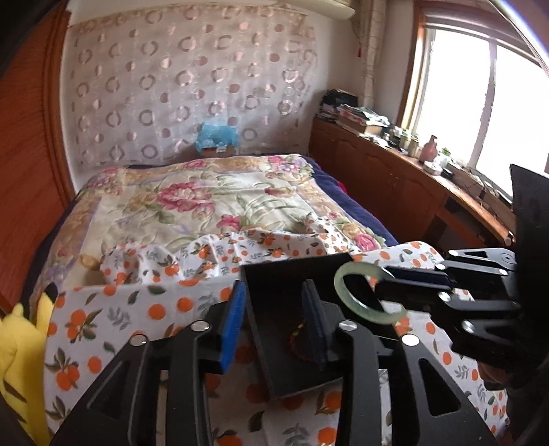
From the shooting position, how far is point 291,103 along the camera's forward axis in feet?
5.65

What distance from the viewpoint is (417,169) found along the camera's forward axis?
1066 millimetres

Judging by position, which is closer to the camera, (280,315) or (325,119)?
(280,315)

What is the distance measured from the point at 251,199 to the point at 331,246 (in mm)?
431

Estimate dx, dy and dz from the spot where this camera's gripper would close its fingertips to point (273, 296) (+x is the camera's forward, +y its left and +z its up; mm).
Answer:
(96, 1, -34)

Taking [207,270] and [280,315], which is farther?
[207,270]

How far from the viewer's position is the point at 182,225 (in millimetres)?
731

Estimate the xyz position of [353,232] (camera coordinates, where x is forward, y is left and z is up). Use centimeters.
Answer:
(83.3, -32.9, 0.5)

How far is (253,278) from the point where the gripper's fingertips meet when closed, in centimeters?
7.8

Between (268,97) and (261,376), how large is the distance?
200.6cm

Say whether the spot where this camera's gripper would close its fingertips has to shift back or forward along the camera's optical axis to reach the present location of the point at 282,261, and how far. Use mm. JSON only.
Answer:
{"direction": "forward", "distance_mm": 78}

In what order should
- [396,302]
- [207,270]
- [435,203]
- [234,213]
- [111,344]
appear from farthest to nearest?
[435,203]
[234,213]
[207,270]
[111,344]
[396,302]

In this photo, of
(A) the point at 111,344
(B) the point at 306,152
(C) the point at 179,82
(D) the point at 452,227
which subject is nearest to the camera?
(A) the point at 111,344

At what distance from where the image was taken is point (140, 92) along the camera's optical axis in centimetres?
116.9

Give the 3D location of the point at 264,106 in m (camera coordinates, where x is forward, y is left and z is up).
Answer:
(1.676, 0.088, 1.166)

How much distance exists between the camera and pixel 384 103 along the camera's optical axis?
59.15 inches

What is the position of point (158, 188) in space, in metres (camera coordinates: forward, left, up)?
(0.933, 0.580, 0.227)

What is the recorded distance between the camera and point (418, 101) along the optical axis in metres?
1.27

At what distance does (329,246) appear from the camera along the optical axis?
0.66 m

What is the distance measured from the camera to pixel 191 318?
20.3 centimetres

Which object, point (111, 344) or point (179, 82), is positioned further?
point (179, 82)

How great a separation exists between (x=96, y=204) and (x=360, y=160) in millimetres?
1767

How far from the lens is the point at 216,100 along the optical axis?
1526 mm

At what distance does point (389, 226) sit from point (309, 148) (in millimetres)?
1220

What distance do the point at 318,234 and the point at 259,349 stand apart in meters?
0.56

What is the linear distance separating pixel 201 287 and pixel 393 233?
146.2 centimetres

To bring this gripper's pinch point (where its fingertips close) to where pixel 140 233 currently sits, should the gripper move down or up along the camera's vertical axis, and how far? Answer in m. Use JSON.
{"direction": "up", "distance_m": 0.038}
